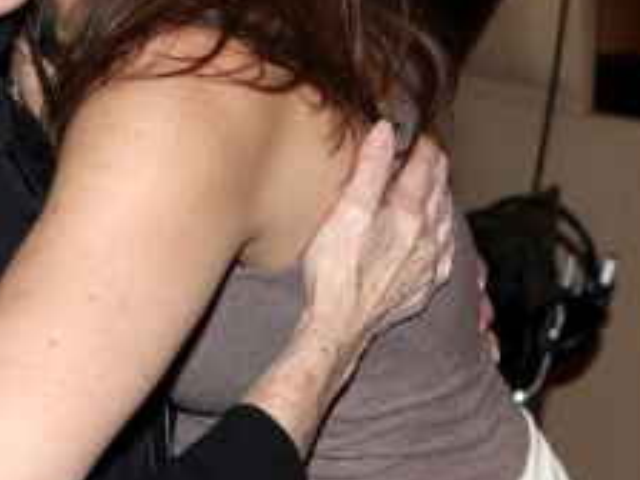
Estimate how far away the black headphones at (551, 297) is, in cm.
275.8
